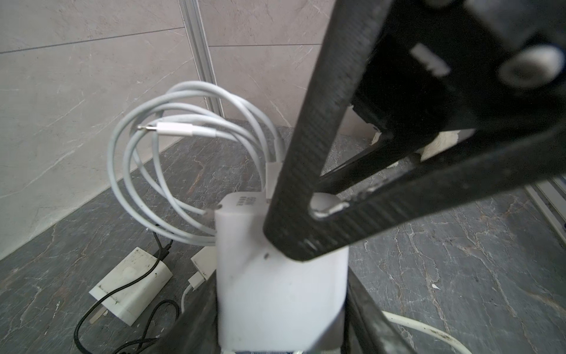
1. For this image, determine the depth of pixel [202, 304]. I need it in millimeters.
roughly 73 millimetres
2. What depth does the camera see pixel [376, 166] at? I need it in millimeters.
roughly 97 millimetres
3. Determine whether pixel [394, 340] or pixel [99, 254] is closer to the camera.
pixel [394, 340]
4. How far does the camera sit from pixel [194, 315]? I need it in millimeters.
roughly 69 millimetres
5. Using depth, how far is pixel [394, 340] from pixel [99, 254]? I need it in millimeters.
roughly 373 millimetres
